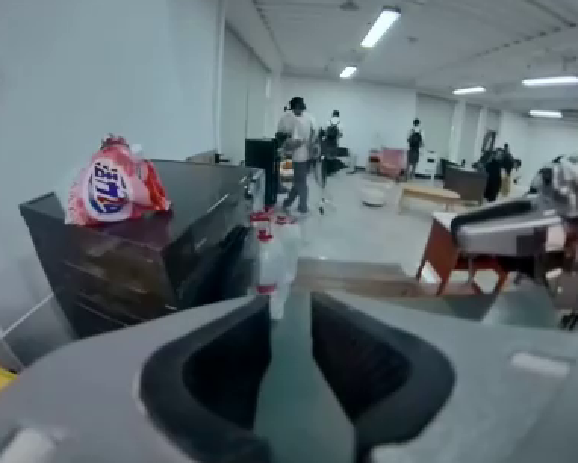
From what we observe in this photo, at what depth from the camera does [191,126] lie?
1598 millimetres

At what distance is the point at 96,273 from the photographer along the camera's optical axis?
39.6 centimetres

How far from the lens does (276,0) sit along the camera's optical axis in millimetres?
1863

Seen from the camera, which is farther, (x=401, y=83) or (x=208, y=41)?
(x=401, y=83)

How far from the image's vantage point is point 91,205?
0.34m

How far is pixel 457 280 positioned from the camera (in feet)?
5.73

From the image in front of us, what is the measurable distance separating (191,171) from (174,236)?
0.45 meters

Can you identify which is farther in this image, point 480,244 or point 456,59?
point 456,59

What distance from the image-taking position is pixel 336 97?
448.8 cm

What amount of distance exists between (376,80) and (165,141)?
486.9cm

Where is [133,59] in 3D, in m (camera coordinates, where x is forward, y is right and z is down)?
(0.827, -0.826, -0.866)

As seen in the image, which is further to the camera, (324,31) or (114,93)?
(324,31)

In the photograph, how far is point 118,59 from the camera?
0.73 meters

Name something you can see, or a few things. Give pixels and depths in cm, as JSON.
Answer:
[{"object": "machine", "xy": [155, 245], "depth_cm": 34.7}]

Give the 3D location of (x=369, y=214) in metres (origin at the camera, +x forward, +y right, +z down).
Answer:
(3.313, 1.207, -0.235)

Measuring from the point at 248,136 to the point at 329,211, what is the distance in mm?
1939

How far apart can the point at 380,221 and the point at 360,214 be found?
32.6 centimetres

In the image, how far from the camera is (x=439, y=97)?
4.11 metres
